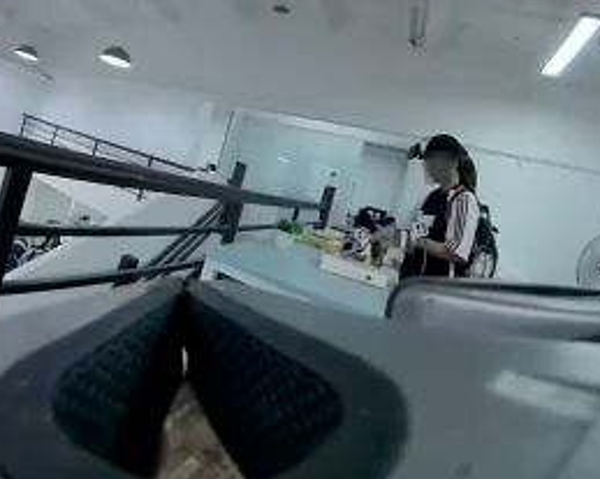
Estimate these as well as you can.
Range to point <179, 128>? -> 540.8 centimetres.
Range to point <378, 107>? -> 486.1 centimetres.
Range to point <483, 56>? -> 456.5 centimetres.
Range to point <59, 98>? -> 528.7 centimetres.
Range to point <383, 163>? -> 525.1 centimetres.
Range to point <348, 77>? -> 483.6 centimetres.
